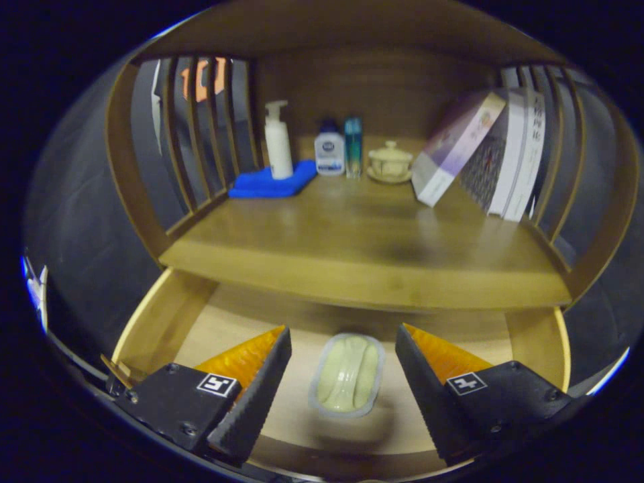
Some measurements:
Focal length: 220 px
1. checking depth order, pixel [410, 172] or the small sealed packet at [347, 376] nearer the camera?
the small sealed packet at [347, 376]
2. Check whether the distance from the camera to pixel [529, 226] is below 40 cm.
yes
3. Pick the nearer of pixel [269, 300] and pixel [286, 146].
pixel [269, 300]
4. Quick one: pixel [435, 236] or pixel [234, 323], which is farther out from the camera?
pixel [234, 323]
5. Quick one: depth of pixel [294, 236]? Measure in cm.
25.1 cm
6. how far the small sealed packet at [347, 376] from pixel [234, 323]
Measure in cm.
18.0 cm
